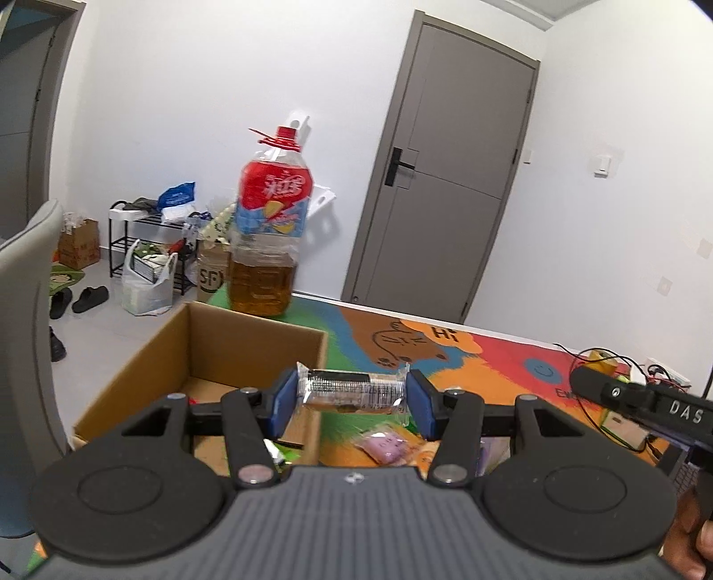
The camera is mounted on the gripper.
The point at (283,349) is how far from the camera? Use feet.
~1.1 ft

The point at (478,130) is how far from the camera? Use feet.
~5.6 ft

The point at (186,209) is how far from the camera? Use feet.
~5.8 ft

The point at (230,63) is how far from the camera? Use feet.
~4.9 ft

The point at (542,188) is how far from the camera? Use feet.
~4.9 ft

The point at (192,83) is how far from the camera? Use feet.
~5.0 ft

